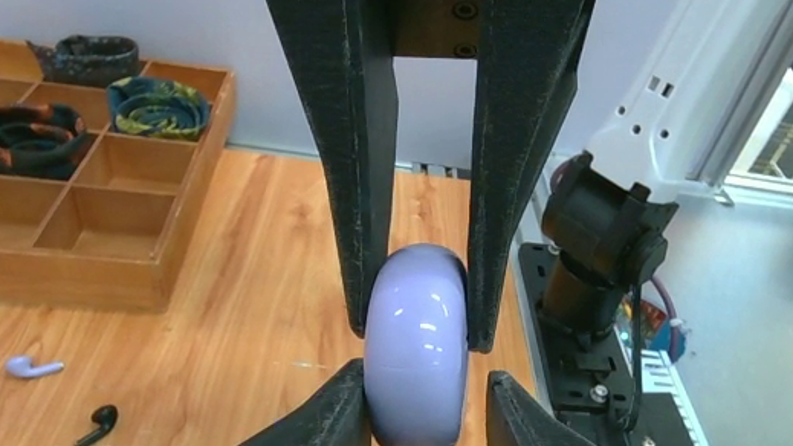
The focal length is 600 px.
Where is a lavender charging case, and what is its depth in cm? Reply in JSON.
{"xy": [414, 365], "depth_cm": 11.5}
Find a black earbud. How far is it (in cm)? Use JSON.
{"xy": [106, 417], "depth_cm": 37.2}
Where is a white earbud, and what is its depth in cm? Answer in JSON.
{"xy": [20, 364], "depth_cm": 38.8}
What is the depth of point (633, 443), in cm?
43.4
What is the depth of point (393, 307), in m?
0.12
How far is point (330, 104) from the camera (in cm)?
11.0
